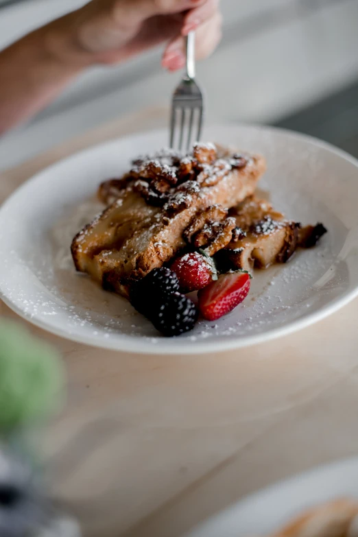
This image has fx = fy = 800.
How wide is the silver fork, for grasping purposes (millimetres)? Just the number.
=> 22
Before I go further, how long is the sliced strawberry at (x=223, y=295) (millimetres)? Just the number.
=> 34
Along its longest axis, how long is the dessert on plate at (x=186, y=234) (millimetres)? Just the number.
=> 155
Determine the length of the blackberry at (x=153, y=289). (Unit: millimetres) Just the number.
=> 30
What's the distance from my viewpoint to the silver fork (millimetres)? Just the number.
=> 590
